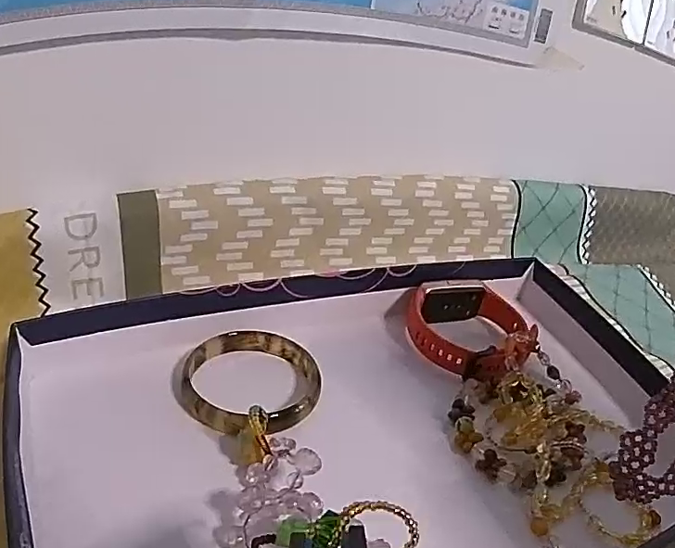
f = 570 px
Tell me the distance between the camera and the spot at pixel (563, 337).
About 32.2 cm.
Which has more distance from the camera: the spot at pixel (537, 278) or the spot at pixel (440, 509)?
The spot at pixel (537, 278).
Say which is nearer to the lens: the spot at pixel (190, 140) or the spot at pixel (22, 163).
The spot at pixel (22, 163).
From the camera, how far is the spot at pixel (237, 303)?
About 27.1 cm.
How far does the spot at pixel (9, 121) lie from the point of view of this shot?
About 27.0 cm.
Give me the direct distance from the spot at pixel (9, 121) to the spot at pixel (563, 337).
About 34.0 cm.
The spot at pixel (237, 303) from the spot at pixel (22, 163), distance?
About 15.3 cm.
